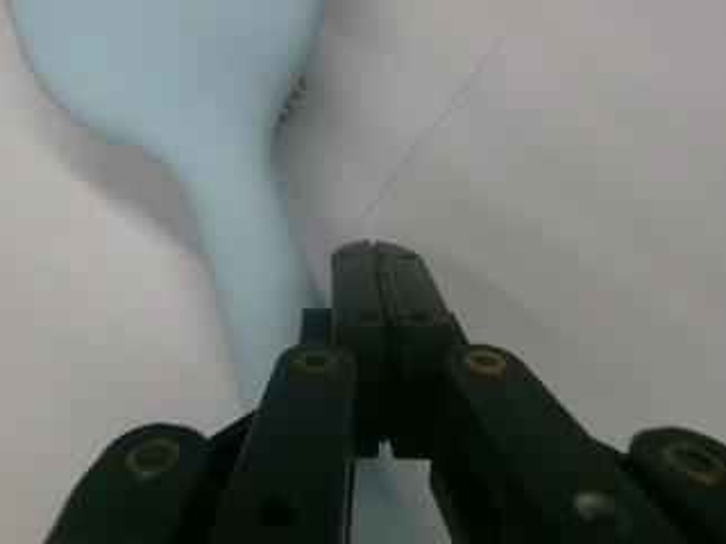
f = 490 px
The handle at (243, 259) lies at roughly one hundred two millimetres from the camera.
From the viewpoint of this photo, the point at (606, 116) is one hundred thirty-eight millimetres away.
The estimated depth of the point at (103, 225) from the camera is one hundred thirty-two millimetres.
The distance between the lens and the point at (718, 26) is one hundred forty-one millimetres.
